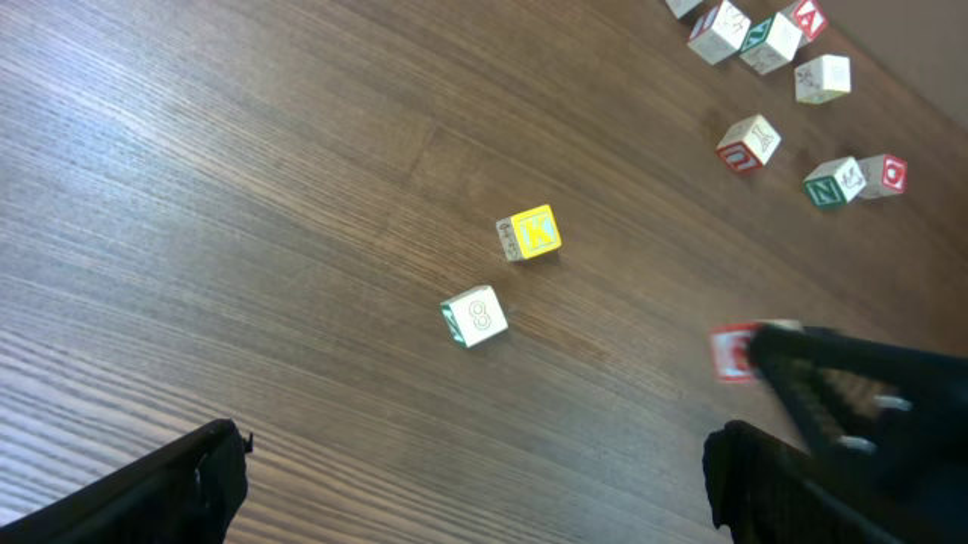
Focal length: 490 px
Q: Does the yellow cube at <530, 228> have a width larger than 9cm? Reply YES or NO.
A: NO
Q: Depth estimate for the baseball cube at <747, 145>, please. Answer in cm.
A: approx. 38.0cm
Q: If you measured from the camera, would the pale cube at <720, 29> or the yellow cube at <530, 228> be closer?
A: the yellow cube
